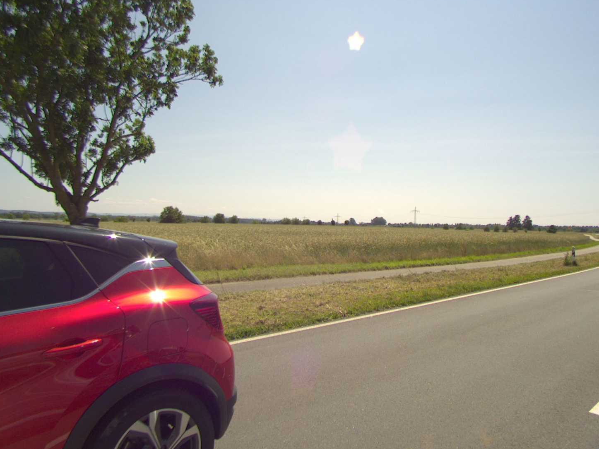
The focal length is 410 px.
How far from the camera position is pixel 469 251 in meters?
28.4

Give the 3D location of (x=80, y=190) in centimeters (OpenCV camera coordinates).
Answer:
(-668, -99, 1249)

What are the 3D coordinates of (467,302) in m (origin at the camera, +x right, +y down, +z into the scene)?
(3.77, 1.68, 9.20)

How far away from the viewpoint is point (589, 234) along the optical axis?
239 feet

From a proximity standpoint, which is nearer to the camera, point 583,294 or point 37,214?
point 37,214

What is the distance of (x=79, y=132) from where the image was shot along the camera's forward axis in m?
11.3

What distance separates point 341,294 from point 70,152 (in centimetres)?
839

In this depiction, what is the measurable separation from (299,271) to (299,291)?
544 centimetres

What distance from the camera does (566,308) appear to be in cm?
837

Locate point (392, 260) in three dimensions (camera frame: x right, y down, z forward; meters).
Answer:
(5.00, 1.85, 22.04)

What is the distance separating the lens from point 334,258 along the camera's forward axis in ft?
66.2

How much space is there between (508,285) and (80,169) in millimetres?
14137

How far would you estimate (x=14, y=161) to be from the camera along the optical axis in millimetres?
11945

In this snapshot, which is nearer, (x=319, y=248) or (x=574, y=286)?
(x=574, y=286)

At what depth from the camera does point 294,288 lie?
446 inches

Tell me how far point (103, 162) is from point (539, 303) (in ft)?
39.6

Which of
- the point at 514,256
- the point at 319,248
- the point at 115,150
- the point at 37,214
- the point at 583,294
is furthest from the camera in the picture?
the point at 514,256

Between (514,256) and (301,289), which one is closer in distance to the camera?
(301,289)

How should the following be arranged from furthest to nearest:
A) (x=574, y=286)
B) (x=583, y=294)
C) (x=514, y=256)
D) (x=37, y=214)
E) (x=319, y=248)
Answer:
(x=514, y=256)
(x=319, y=248)
(x=574, y=286)
(x=583, y=294)
(x=37, y=214)

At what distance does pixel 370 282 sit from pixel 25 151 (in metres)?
11.1

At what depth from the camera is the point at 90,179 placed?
12.3 m

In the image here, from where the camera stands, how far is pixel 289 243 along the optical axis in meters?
20.7

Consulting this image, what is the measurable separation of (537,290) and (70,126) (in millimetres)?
13435
